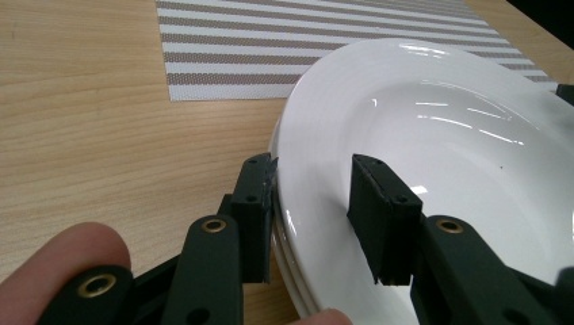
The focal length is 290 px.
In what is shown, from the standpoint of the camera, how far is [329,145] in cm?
10.7

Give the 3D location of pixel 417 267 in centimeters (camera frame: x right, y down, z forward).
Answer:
(3.1, 2.5, 6.8)

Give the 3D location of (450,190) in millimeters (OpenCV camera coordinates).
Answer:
(92, 15, 165)

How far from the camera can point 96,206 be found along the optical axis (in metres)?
0.13

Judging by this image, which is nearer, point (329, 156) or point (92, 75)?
point (329, 156)

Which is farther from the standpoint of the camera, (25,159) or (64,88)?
(64,88)

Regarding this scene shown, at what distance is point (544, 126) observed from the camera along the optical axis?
175 mm

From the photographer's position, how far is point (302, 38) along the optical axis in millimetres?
262

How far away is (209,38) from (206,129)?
0.303 feet

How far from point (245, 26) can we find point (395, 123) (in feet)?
0.52

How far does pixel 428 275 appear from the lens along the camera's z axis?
0.07 metres

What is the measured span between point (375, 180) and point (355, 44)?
0.11 m

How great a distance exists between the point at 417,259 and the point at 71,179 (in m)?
0.15

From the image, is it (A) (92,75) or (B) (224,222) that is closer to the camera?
(B) (224,222)

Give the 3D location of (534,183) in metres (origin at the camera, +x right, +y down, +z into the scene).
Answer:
(0.145, 0.012, 0.171)

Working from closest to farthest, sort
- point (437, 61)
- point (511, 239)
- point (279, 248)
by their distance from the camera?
point (279, 248), point (511, 239), point (437, 61)

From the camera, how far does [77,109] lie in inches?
6.21

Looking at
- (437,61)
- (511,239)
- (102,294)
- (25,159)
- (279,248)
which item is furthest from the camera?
(437,61)

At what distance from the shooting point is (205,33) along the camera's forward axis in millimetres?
227

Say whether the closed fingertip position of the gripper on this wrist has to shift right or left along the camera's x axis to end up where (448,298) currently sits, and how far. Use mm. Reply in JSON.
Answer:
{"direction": "right", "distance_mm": 20}

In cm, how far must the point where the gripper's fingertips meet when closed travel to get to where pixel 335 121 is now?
2.6

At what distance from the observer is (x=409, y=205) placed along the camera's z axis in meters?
0.07

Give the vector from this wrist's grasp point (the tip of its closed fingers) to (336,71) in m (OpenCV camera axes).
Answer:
(0.014, -0.051, 0.028)

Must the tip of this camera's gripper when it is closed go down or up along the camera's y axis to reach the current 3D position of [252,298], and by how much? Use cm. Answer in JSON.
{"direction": "down", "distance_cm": 5.1}

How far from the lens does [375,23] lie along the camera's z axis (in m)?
0.32

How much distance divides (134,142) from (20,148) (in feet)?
0.16

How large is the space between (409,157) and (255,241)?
123 mm
